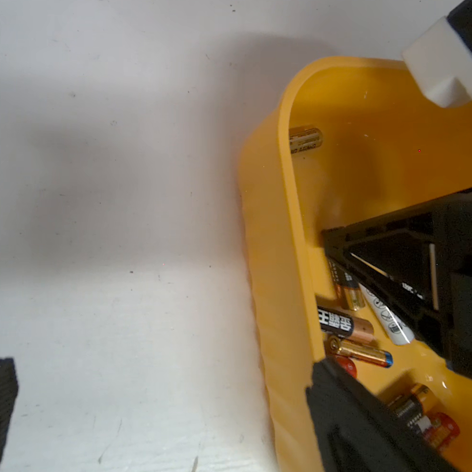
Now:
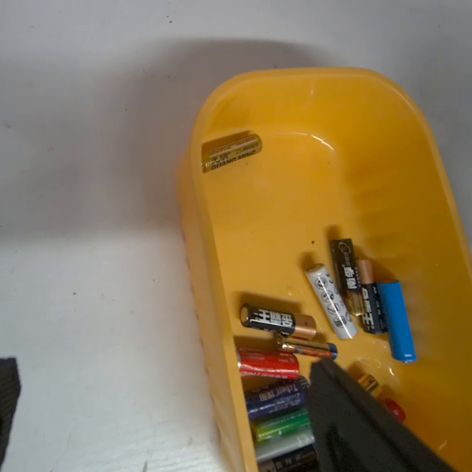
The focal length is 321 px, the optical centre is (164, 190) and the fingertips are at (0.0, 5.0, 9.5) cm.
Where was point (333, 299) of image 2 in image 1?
[387, 306]
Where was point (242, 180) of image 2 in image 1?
[304, 173]
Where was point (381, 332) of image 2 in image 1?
[433, 341]
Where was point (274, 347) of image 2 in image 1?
[330, 349]
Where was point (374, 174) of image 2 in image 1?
[434, 177]
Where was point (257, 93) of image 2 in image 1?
[330, 81]
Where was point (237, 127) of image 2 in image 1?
[299, 119]
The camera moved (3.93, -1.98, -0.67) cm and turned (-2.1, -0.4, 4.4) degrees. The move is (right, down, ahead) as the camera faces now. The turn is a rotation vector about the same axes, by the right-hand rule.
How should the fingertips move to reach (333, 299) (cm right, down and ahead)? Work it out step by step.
In image 1: (387, 306)
Lens distortion: small
Without the rotation = (387, 306) rotated by (2.1, 0.4, -4.4) degrees = (396, 276)
Shift in x = 396 − 333 = 63 px
Pixels from centre = 396 − 164 = 232 px
Depth = (focal length × move right − pixels from centre × move ahead) / shift = (321 × 3.93 − 232 × (-0.67)) / 63 = (1261.53 − (-155.44)) / 63 = 1416.97 / 63 = 22.5 cm
Right of the camera ≈ 11.9 cm
Down from the camera ≈ 7.2 cm
Offset = (right, down, depth) − fingertips = (11.9, 7.2, 22.5) − (0.0, 5.0, 9.5) = (11.9, 2.2, 13.0) cm
Between the fingers? no
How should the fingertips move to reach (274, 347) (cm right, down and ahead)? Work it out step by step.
In image 1: (330, 349)
Lens distortion: small
Without the rotation = (330, 349) rotated by (2.1, 0.4, -4.4) degrees = (341, 322)
Shift in x = 341 − 274 = 67 px
Pixels from centre = 341 − 164 = 177 px
Depth = (focal length × move right − pixels from centre × move ahead) / shift = (321 × 3.93 − 177 × (-0.67)) / 67 = (1261.53 − (-118.59)) / 67 = 1380.12 / 67 = 20.6 cm
Right of the camera ≈ 7.1 cm
Down from the camera ≈ 9.4 cm
Offset = (right, down, depth) − fingertips = (7.1, 9.4, 20.6) − (0.0, 5.0, 9.5) = (7.1, 4.4, 11.1) cm
Between the fingers? no
